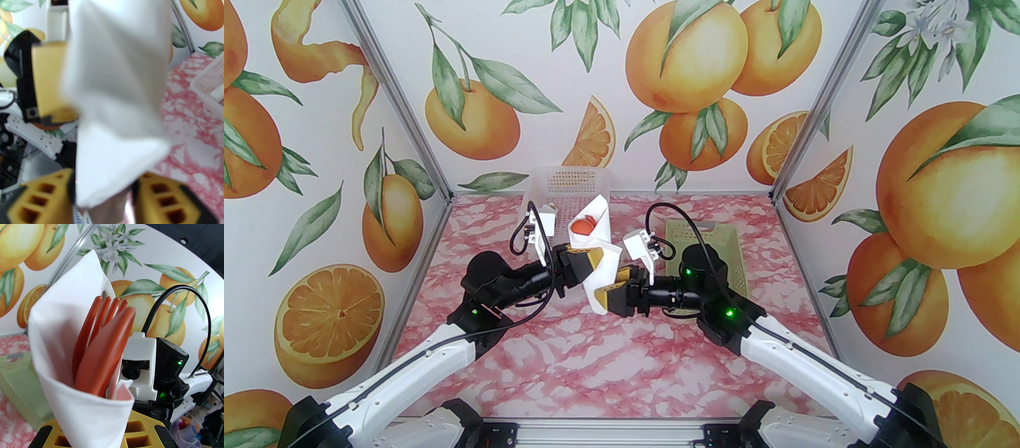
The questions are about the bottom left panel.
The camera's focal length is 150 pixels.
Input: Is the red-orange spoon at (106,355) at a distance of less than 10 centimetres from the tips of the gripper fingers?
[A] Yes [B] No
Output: A
